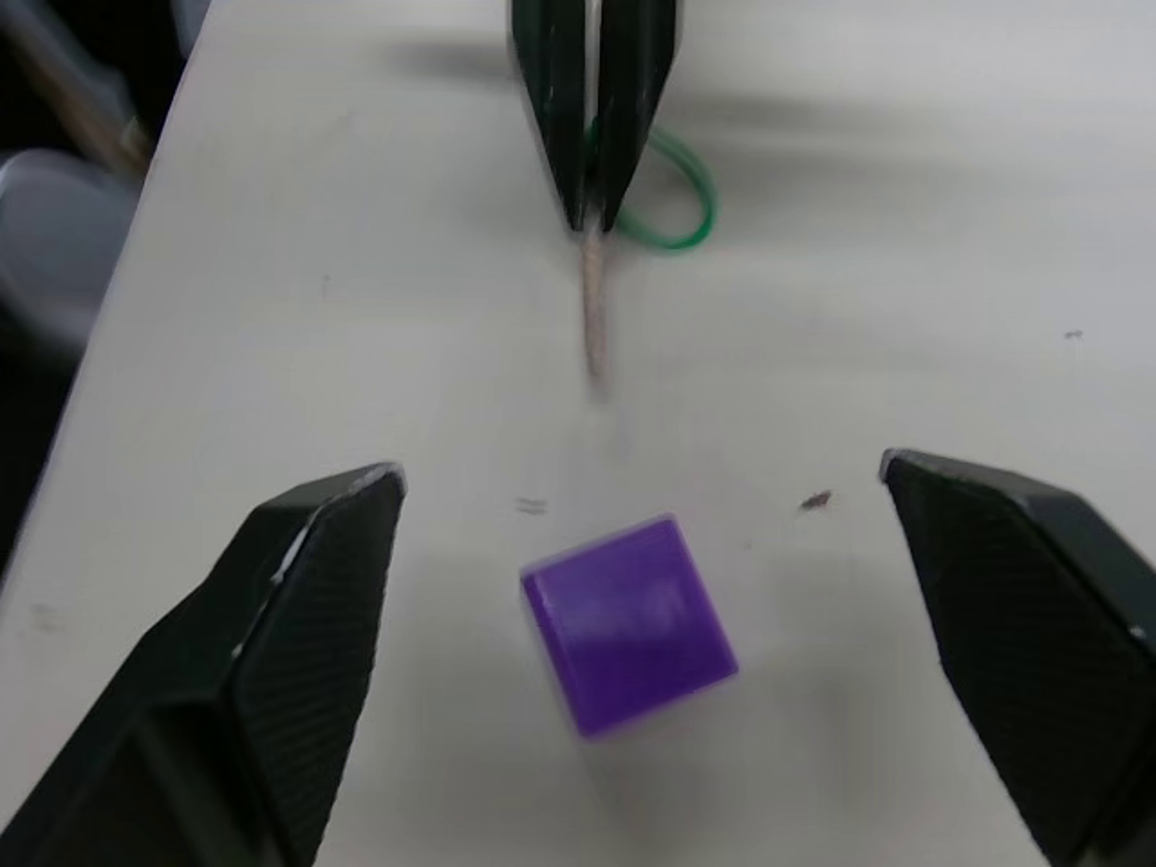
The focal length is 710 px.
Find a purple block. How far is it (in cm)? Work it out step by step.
Location: (624, 613)
Edge pixels: (598, 542), (661, 706)
Span in pixels = sqrt((661 - 598)**2 + (706 - 542)**2) = 176 px
Physical span ~ 2.6 cm
Distance = focal length * physical span / span in pixels = 710 * 2.6 / 176 = 10.5 cm
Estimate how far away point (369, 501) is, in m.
0.089
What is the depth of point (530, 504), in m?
0.125
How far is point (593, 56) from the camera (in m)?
0.130
